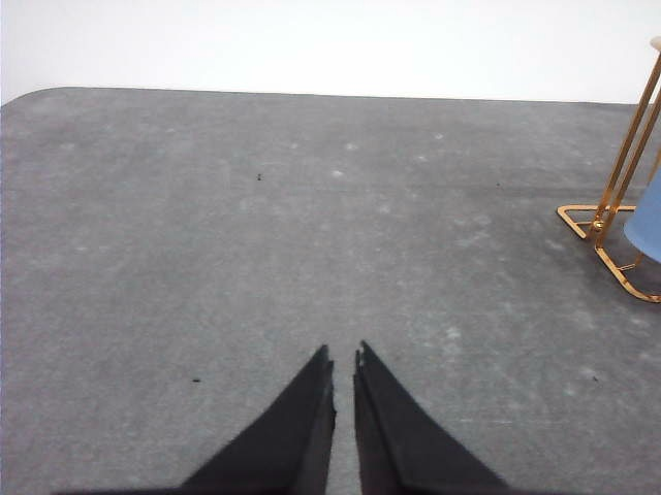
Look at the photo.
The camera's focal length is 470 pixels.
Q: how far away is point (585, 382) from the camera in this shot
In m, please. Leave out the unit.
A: 0.264
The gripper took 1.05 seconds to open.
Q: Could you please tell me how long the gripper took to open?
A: The gripper took 1.05 seconds to open.
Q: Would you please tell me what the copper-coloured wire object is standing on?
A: It is standing on a dark grey, speckled surface.
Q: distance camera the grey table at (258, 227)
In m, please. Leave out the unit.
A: 0.384
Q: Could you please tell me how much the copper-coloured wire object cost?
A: Sorry, I can't tell from the photo.
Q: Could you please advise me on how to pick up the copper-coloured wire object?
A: Please grip one of its wire bars gently and lift slowly, so that it doesn't bend or tip.
